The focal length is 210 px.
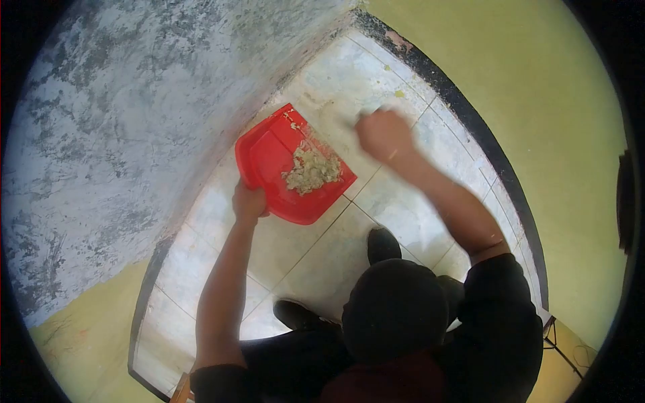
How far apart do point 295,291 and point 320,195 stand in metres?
0.33

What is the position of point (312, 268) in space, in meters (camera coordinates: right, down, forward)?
(-0.018, 0.206, 0.614)

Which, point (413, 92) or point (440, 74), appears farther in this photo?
point (413, 92)

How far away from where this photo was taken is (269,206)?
19.92 inches

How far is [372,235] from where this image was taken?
0.57 m

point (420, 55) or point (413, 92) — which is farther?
point (413, 92)

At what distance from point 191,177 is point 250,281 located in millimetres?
383

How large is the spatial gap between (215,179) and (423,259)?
2.377 ft

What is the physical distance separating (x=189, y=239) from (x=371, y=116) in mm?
663

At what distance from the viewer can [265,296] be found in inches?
25.04

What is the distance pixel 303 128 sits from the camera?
532 millimetres

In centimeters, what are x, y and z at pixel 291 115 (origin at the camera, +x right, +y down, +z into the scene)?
(-7.4, -23.8, 52.8)

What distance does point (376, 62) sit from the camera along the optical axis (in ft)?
1.66

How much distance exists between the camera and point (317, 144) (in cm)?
54.0

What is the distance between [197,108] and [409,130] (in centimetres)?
36.3

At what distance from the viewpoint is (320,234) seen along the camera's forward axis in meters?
0.60

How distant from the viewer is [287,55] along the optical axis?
1.322ft

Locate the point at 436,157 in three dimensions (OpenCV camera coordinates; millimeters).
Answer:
(376, -143, 566)

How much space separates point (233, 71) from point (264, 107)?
8.93 inches

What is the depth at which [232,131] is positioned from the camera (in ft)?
1.64
